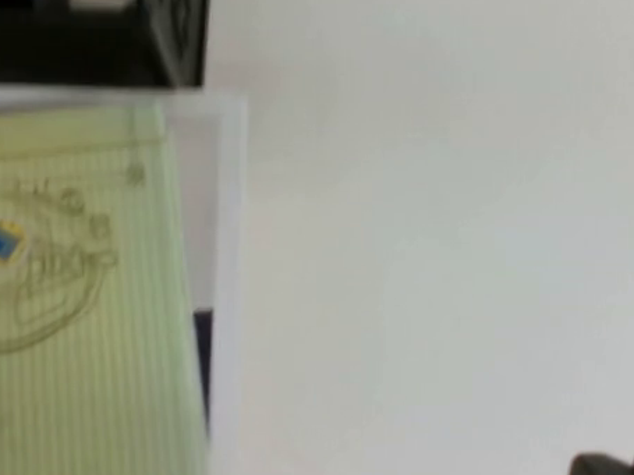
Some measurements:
Compared to point x=134, y=431, how much farther from the lens is point x=215, y=138? 2.4 inches
Compared to point x=190, y=418, how much farther from the lens is point x=549, y=418? 2.6 inches
the depth at point x=521, y=275? 12.7 inches
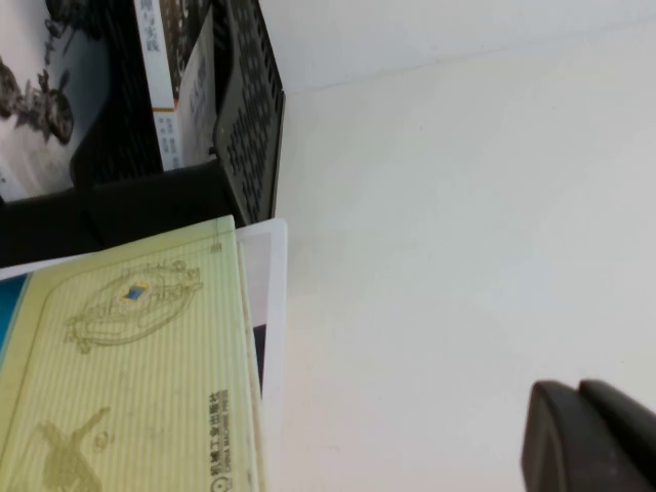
the depth at point x=243, y=136? 16.2 inches
